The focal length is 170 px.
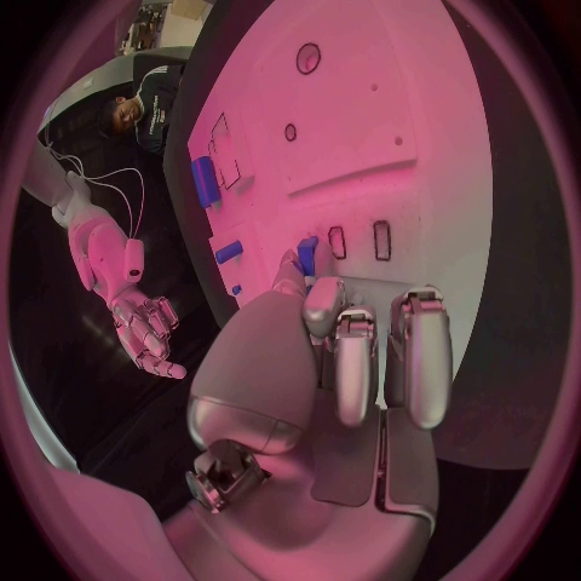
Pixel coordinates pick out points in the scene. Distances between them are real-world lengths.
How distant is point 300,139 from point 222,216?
181 millimetres

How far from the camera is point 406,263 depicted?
0.101m

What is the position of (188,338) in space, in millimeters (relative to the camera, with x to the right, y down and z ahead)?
(-767, 273, 1035)

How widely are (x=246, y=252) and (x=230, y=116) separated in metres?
0.139

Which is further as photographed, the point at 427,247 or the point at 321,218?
the point at 321,218

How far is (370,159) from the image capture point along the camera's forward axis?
0.285 feet

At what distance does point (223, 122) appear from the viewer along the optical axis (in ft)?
0.435

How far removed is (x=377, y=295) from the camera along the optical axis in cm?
13.3

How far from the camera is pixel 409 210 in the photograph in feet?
0.285

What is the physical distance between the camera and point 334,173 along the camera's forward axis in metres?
0.106

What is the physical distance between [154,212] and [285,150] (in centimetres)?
100.5

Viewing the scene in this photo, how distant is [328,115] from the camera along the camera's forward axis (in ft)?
0.292

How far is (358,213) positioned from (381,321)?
0.081 m

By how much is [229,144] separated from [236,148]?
0.012 m

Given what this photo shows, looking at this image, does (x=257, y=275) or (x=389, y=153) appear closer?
(x=389, y=153)

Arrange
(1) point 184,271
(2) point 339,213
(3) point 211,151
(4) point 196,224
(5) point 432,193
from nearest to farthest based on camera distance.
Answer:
(5) point 432,193 < (2) point 339,213 < (3) point 211,151 < (4) point 196,224 < (1) point 184,271

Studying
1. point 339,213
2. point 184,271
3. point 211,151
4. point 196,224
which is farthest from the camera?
point 184,271

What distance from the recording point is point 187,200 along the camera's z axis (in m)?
0.342

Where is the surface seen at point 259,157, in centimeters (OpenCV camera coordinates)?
(-3.5, -11.2, 14.8)

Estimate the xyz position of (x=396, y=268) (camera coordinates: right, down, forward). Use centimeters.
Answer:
(7.6, -1.4, 10.7)

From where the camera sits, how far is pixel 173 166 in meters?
0.331

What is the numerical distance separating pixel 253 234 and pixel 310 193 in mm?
96

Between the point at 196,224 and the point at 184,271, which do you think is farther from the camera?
the point at 184,271
